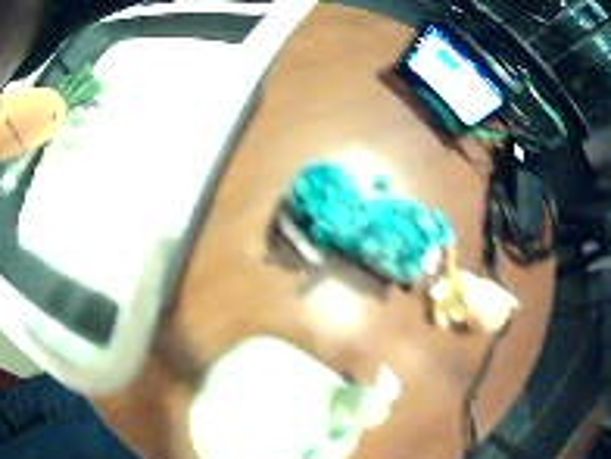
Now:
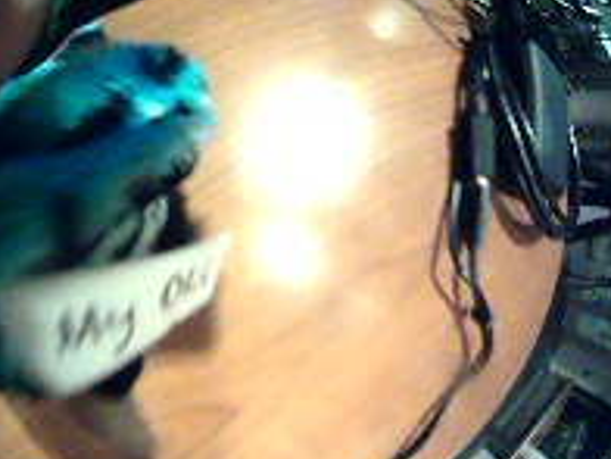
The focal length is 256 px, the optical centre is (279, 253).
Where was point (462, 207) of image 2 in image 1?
[488, 249]
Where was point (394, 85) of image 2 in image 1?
[463, 202]
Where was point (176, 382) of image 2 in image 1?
[391, 316]
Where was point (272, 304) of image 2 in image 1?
[427, 282]
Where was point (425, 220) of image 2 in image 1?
[474, 254]
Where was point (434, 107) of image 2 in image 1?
[477, 208]
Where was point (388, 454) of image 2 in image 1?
[465, 385]
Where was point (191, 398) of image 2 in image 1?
[394, 324]
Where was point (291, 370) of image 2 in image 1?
[431, 312]
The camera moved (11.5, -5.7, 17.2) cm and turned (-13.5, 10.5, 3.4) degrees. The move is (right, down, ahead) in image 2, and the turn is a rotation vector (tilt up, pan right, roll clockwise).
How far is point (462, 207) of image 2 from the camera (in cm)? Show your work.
Same point in image 1: (488, 249)
Lens distortion: too large to triangulate
Depth ≈ 10.4 cm
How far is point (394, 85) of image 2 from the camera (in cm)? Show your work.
Same point in image 1: (463, 202)
Lens distortion: too large to triangulate
Depth ≈ 9.1 cm
